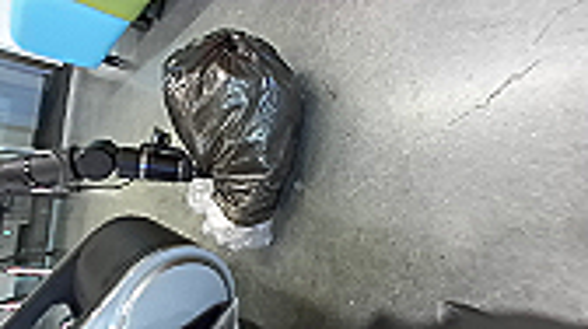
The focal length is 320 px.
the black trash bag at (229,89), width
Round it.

approximately 20 cm

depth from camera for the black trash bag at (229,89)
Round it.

approximately 48 cm

